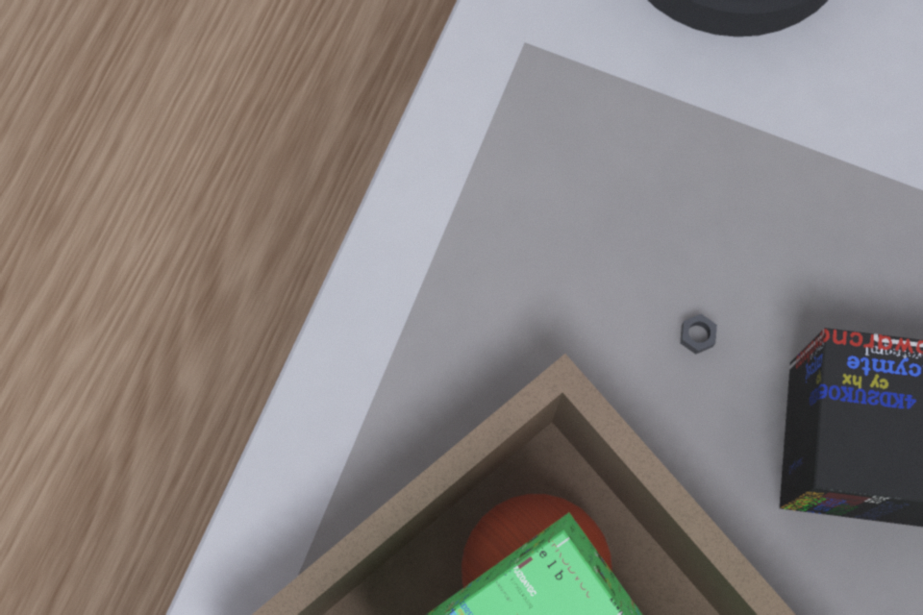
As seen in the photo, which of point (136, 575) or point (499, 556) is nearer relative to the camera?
point (499, 556)

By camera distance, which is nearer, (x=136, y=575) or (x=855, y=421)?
(x=855, y=421)

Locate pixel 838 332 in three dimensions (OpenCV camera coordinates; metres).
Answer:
(0.165, 0.011, 0.660)

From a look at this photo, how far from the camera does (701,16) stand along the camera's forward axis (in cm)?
75.6

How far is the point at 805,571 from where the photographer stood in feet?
2.315

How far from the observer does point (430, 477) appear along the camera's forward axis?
0.641m

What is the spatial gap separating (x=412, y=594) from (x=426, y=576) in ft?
0.034

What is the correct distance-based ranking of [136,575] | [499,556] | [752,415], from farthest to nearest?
[136,575], [752,415], [499,556]

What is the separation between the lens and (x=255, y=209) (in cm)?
154.6

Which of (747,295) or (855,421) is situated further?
(747,295)

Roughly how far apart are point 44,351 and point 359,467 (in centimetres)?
87.2

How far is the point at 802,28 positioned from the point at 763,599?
30.7 cm

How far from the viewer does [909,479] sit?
0.644 m

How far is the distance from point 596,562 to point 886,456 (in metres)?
0.153

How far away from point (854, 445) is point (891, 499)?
0.091 feet

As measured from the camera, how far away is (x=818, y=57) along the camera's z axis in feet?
2.532

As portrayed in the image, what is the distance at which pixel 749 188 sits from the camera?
753 mm

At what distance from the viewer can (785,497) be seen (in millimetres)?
702

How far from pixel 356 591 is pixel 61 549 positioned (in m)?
0.836

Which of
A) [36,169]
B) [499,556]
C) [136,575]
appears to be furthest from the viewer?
[36,169]

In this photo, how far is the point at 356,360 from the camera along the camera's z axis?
2.396 feet

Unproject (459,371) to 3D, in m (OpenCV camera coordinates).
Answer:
(-0.001, 0.031, 0.729)

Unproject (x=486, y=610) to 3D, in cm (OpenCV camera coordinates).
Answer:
(0.9, 10.7, 53.1)
